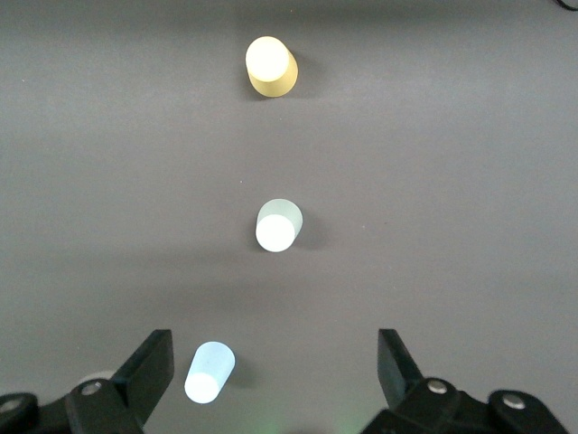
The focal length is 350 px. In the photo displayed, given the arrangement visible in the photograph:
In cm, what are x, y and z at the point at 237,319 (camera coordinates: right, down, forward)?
(-9.9, 18.4, 63.6)

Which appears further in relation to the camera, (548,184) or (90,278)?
(90,278)

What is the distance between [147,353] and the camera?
0.128 metres

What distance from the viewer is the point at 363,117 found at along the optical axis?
551 mm

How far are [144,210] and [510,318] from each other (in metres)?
0.667

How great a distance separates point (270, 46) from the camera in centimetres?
45.6

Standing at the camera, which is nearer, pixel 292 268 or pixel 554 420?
pixel 554 420

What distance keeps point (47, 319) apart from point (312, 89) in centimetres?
63.8

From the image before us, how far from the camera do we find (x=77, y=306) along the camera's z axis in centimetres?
64.4

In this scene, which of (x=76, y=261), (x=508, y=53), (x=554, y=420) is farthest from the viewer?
(x=76, y=261)

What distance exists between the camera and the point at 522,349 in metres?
0.623

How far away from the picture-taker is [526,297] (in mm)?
601

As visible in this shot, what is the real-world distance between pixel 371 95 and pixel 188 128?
0.975ft

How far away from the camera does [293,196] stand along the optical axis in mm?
583

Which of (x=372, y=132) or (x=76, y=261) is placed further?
(x=76, y=261)

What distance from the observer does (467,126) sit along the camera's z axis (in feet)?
1.792

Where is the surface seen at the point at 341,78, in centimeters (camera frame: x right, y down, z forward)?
(7.8, -21.7, 54.0)

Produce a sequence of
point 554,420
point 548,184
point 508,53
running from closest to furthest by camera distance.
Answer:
point 554,420, point 508,53, point 548,184

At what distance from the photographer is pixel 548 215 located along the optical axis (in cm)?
57.0

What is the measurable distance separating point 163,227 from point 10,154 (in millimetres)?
285

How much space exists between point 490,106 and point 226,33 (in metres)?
0.425

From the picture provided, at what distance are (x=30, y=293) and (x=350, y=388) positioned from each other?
0.624m

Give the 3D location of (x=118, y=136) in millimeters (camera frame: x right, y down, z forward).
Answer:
(-285, -136, 574)
